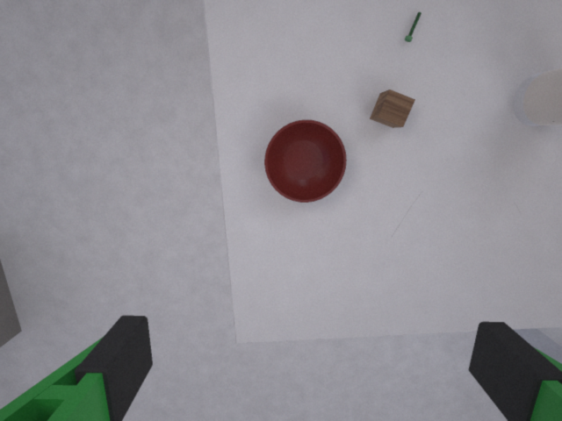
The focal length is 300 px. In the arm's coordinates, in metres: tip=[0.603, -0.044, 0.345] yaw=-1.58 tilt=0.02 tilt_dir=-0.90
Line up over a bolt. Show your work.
Bolt: pixel (413, 27)
Going straight down, the gripper lands at: (284, 187)
Error right in the picture ≈ 0.133 m
Error up in the picture ≈ 0.171 m
Picture right, in the arm's axes = (cos(yaw), sin(yaw)) = (cos(-1.58), sin(-1.58)) = (-0.009, -1.000)
Picture up, in the arm's axes = (-sin(yaw), cos(yaw)) = (1.000, -0.009)
Move = error right · picture right + error up · picture up = 0.133 · (-0.009, -1.000) + 0.171 · (1.000, -0.009) = (0.170, -0.135) m
Goal = tip + move = (0.603, -0.044) + (0.170, -0.135) = (0.773, -0.179) m
Length of the move = √(0.170² + (-0.135)²) = 0.217 m
Lined up already (within 0.02 m)? 0.217 ≥ 0.02, so no
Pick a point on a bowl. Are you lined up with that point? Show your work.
Bowl: pixel (305, 160)
Going straight down, the gripper lands at: (284, 187)
Error right in the picture ≈ 0.024 m
Error up in the picture ≈ 0.029 m
Picture right, in the arm's axes = (cos(yaw), sin(yaw)) = (cos(-1.58), sin(-1.58)) = (-0.009, -1.000)
Picture up, in the arm's axes = (-sin(yaw), cos(yaw)) = (1.000, -0.009)
Move = error right · picture right + error up · picture up = 0.024 · (-0.009, -1.000) + 0.029 · (1.000, -0.009) = (0.029, -0.024) m
Goal = tip + move = (0.603, -0.044) + (0.029, -0.024) = (0.632, -0.068) m
Length of the move = √(0.029² + (-0.024)²) = 0.038 m
Lined up (within 0.02 m)? 0.038 ≥ 0.02, so no
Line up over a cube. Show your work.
Cube: pixel (392, 109)
Going straight down, the gripper lands at: (284, 187)
Error right in the picture ≈ 0.111 m
Error up in the picture ≈ 0.086 m
Picture right, in the arm's axes = (cos(yaw), sin(yaw)) = (cos(-1.58), sin(-1.58)) = (-0.009, -1.000)
Picture up, in the arm's axes = (-sin(yaw), cos(yaw)) = (1.000, -0.009)
Move = error right · picture right + error up · picture up = 0.111 · (-0.009, -1.000) + 0.086 · (1.000, -0.009) = (0.085, -0.112) m
Goal = tip + move = (0.603, -0.044) + (0.085, -0.112) = (0.688, -0.156) m
Length of the move = √(0.085² + (-0.112)²) = 0.141 m
Lined up already (within 0.02 m)? 0.141 ≥ 0.02, so no
